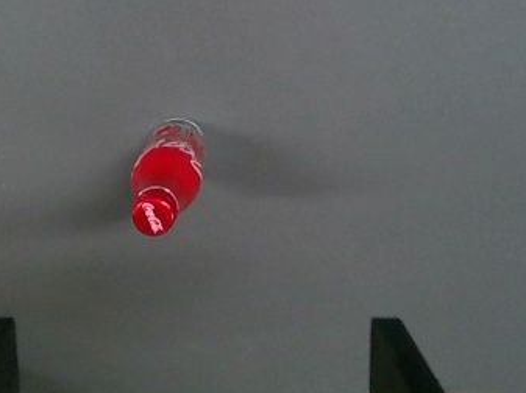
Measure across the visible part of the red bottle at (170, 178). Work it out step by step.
Physical size ≈ 5.5 cm
Edge pixels: (131, 178), (202, 178)
Size in pixels = 202 - 131 = 71 px
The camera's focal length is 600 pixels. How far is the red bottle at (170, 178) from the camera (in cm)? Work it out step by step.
Distance = focal length * physical size / size in pixels = 600 * 5.5 / 71 = 46.5 cm
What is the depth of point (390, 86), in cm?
55.5
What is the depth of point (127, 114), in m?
0.560
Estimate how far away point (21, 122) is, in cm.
56.2
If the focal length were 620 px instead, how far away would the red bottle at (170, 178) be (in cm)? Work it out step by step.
Distance = focal length * physical size / size in pixels = 620 * 5.5 / 71 = 48.0 cm
